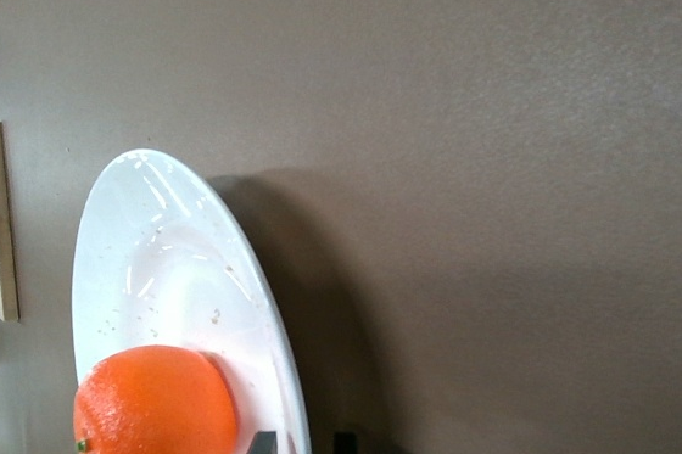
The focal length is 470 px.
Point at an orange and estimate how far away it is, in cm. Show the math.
Pixel: (154, 407)
Opposite edges: (74, 428), (236, 428)
Size in the image = 236 - 74 = 162 px
Real size ≈ 6.7 cm
Distance = focal length * real size / size in the image = 470 * 6.7 / 162 = 19.4 cm
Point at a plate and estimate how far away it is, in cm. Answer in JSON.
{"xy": [167, 269], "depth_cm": 24.0}
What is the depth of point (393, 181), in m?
0.150
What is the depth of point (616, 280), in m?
0.107
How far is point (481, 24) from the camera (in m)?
0.124
